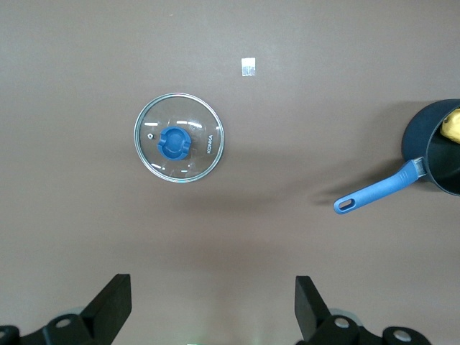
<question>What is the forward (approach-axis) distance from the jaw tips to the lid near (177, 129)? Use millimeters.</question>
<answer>330 millimeters.</answer>
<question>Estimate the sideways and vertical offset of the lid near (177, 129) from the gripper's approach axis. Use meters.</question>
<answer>It's 0.084 meters left and 0.115 meters up in the gripper's frame.</answer>
